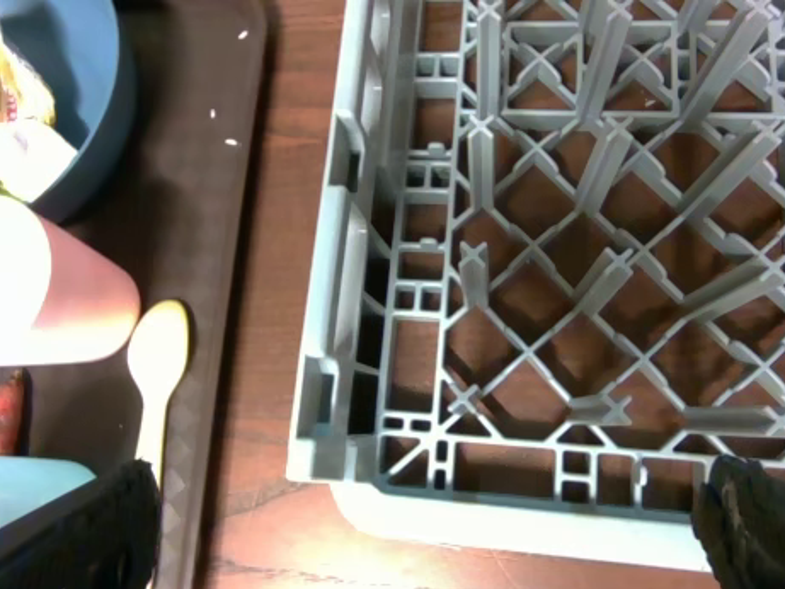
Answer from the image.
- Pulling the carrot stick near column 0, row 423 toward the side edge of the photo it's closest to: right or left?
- Left
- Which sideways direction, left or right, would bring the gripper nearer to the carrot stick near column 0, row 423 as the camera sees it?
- Left
